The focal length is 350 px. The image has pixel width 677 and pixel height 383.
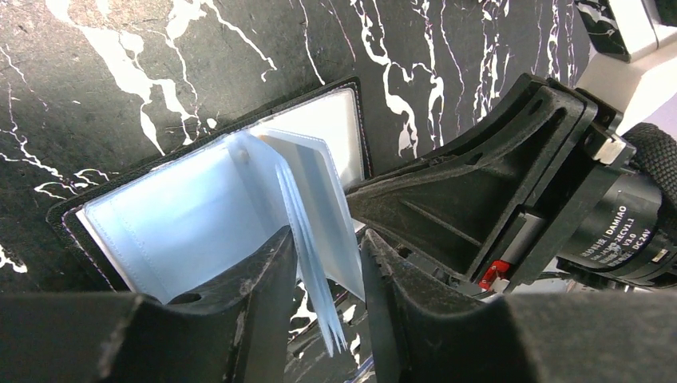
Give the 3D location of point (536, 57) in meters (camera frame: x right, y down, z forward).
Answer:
(0.214, -0.144, 0.358)

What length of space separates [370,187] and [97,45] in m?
0.14

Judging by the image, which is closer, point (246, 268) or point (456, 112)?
point (246, 268)

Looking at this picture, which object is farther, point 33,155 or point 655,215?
point 655,215

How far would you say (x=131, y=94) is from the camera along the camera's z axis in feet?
0.45

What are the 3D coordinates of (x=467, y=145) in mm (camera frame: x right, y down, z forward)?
(72, -26, 184)

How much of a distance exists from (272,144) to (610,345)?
14.9 centimetres

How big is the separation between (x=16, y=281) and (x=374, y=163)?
0.625 feet

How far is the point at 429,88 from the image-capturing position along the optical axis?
10.08 inches

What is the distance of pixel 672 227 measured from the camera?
0.488 ft

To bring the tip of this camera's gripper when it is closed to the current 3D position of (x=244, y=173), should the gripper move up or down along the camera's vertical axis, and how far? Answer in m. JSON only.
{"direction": "up", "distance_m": 0.028}

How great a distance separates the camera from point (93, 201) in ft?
0.45

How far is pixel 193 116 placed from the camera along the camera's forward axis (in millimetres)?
154

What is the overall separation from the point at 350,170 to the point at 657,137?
0.505 ft

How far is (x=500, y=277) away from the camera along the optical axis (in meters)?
0.17

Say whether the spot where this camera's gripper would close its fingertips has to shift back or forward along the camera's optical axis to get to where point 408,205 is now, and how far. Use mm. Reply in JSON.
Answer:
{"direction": "forward", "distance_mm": 38}

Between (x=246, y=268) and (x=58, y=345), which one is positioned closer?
(x=58, y=345)

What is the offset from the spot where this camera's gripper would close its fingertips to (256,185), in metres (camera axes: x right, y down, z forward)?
(-0.035, -0.022, 0.022)

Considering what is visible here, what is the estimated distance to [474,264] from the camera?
0.17 metres

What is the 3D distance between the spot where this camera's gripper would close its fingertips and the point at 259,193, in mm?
45

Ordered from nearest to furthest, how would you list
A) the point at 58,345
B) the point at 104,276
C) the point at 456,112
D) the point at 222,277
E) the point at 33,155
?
the point at 58,345
the point at 222,277
the point at 33,155
the point at 104,276
the point at 456,112

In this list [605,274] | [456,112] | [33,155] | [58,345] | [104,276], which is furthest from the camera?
[456,112]

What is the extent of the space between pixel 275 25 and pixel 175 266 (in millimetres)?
125

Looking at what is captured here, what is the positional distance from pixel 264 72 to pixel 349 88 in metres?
0.06

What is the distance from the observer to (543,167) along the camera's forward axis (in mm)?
146

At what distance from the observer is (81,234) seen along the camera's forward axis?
0.444 ft

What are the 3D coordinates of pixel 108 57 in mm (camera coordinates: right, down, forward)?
(-85, -52, 130)
